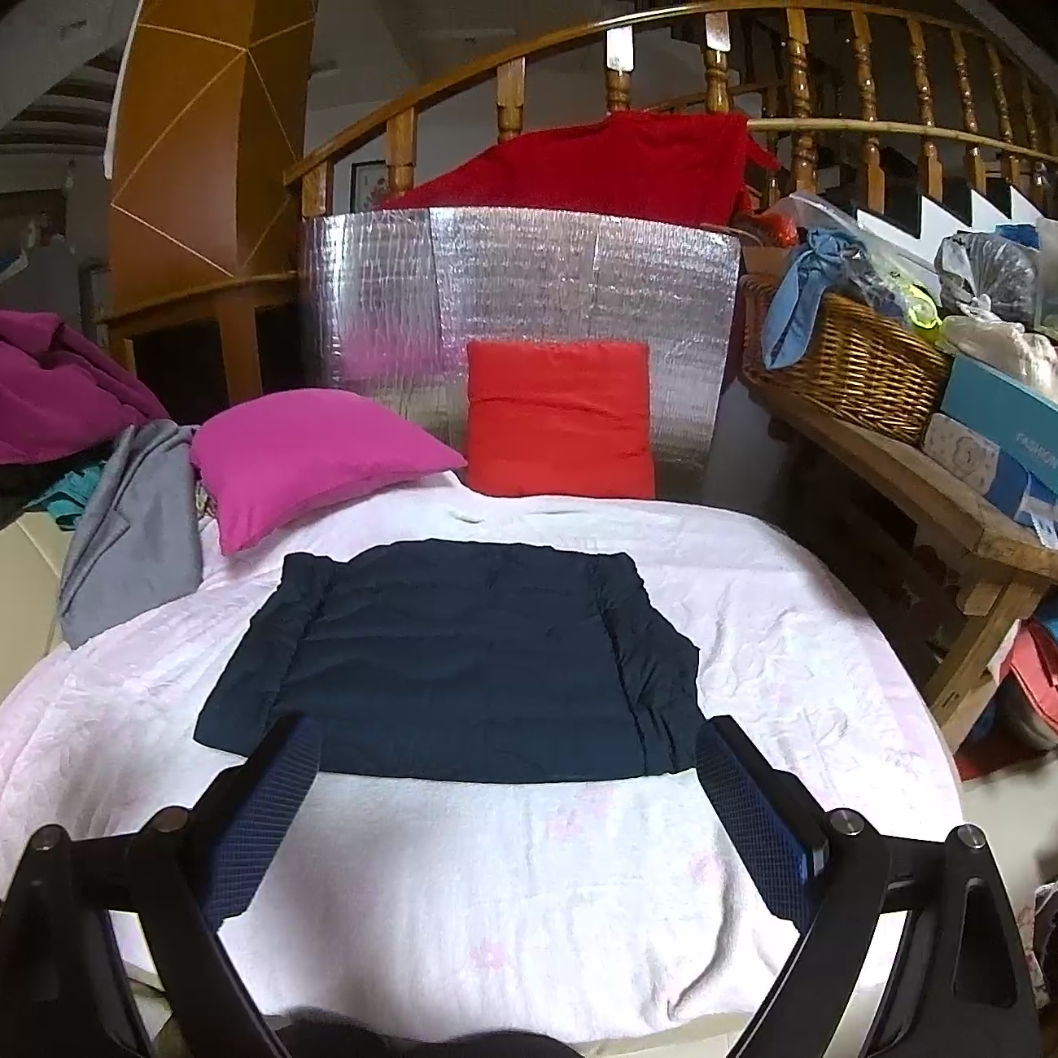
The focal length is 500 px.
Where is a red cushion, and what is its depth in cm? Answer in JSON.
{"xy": [561, 420], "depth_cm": 98.8}
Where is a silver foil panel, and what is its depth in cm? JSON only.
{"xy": [520, 286], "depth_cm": 97.5}
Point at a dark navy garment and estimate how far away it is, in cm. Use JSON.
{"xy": [455, 660], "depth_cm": 47.0}
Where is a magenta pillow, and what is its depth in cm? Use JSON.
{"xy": [312, 452], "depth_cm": 67.9}
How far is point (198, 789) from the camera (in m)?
0.39
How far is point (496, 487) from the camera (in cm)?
96.0
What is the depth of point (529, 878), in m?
0.35
